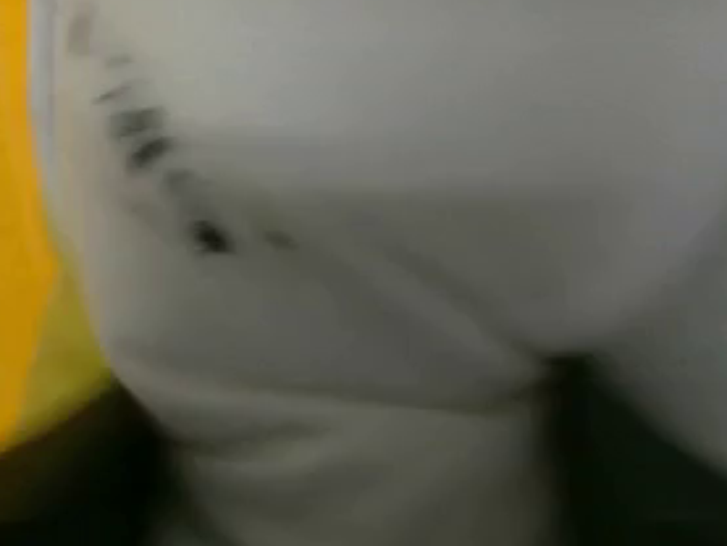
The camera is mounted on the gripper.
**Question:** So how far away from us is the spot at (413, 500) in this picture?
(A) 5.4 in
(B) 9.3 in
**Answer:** A

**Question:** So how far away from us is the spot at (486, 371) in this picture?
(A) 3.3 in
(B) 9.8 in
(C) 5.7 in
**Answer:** C

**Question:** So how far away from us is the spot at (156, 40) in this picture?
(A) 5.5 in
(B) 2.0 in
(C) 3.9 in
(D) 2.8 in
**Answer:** A

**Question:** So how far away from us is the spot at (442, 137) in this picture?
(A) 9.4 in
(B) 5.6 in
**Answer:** B

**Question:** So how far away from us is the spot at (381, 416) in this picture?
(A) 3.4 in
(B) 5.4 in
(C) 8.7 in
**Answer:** B

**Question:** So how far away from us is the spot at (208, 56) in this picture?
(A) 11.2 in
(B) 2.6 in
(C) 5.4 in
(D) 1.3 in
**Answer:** C

